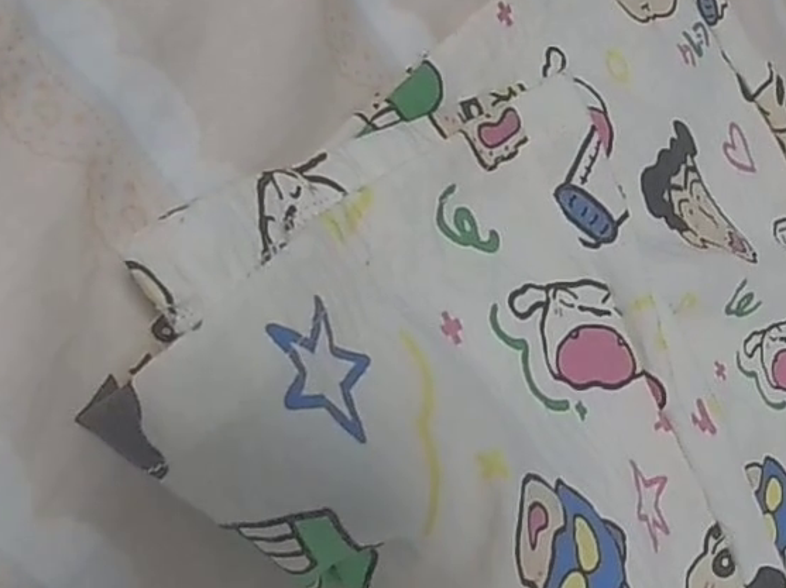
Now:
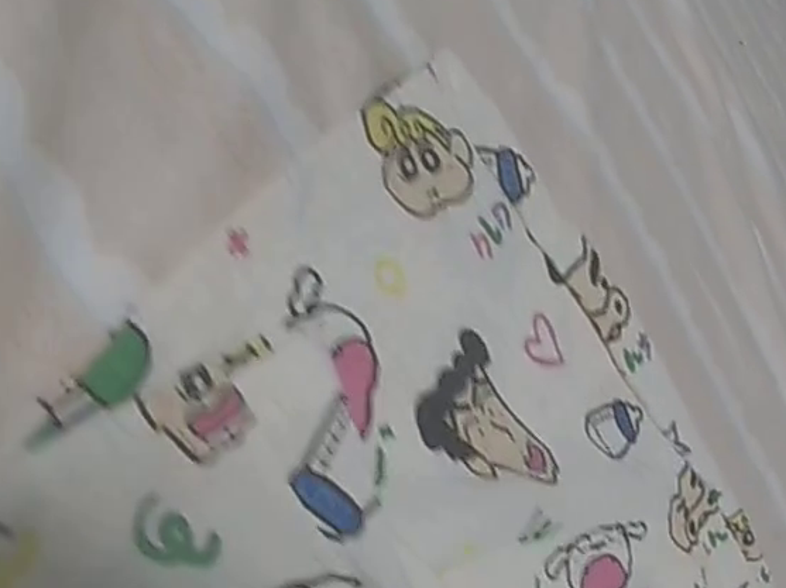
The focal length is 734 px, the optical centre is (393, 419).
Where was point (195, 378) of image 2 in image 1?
[472, 108]
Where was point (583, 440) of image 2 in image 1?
[773, 241]
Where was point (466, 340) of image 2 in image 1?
[678, 130]
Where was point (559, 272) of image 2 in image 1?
[749, 92]
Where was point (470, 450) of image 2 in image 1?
[684, 225]
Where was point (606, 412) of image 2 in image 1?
out of view
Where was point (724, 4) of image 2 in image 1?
out of view
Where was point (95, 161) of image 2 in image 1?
out of view
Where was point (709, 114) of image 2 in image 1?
out of view
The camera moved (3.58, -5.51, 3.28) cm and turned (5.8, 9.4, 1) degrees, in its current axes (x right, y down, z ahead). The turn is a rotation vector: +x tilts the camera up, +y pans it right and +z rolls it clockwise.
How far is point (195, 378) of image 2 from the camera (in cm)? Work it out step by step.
Same point in image 1: (472, 108)
Lens distortion: too large to triangulate
Depth by eye ≈ 16.8 cm
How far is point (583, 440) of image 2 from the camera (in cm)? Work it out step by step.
Same point in image 1: (773, 241)
Lens distortion: too large to triangulate
Depth by eye ≈ 27.5 cm
